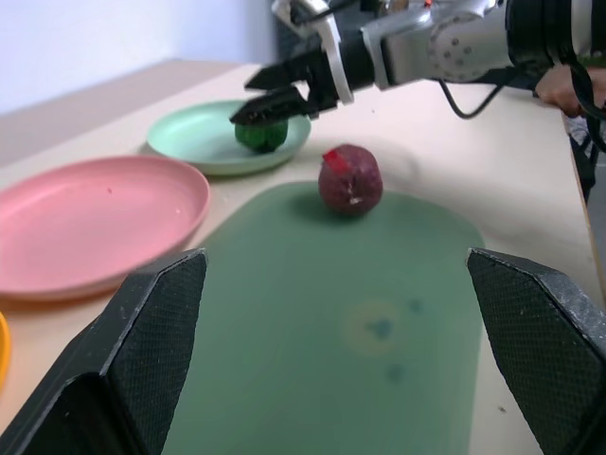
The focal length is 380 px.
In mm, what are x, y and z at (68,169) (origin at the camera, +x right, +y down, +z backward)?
(-229, -59, -363)

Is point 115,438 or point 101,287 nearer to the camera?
point 115,438

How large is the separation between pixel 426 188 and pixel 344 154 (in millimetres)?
108

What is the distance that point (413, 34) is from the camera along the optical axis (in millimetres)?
311

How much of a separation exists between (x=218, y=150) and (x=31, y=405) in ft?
1.338

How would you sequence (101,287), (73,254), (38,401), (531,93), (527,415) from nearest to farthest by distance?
(38,401)
(527,415)
(101,287)
(73,254)
(531,93)

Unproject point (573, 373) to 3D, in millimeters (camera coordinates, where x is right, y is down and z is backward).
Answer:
(46, 24, -63)

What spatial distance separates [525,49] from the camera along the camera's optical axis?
274mm

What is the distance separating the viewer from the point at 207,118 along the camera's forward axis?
1.664 ft

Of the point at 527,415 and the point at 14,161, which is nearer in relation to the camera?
the point at 527,415

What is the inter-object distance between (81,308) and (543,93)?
25.95 inches

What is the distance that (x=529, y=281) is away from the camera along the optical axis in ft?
0.247

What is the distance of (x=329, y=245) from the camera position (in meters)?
0.295

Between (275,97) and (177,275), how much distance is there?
0.298 meters

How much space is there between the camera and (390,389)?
7.74 inches

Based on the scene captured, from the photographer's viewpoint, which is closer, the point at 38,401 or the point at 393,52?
the point at 38,401

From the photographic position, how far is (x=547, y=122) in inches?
19.76

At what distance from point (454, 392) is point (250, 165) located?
0.893ft

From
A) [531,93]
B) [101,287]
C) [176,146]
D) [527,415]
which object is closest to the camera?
[527,415]

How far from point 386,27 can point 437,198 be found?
0.519 feet

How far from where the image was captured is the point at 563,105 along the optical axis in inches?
21.47

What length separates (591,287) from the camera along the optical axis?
0.255 metres

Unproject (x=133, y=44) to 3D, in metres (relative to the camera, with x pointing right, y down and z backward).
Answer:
(-0.352, -0.385, -0.768)
